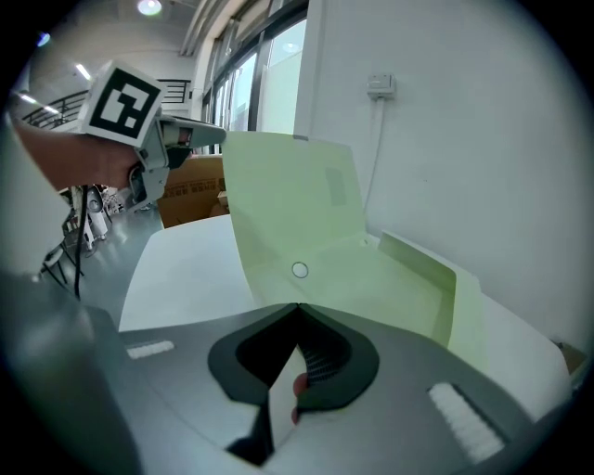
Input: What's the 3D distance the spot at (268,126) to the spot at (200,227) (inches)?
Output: 51 inches.
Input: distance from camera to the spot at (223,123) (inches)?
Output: 67 inches.
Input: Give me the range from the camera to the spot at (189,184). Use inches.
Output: 23 inches.
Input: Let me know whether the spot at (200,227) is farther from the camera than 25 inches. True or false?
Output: False.
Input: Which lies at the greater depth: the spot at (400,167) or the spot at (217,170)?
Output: The spot at (217,170).
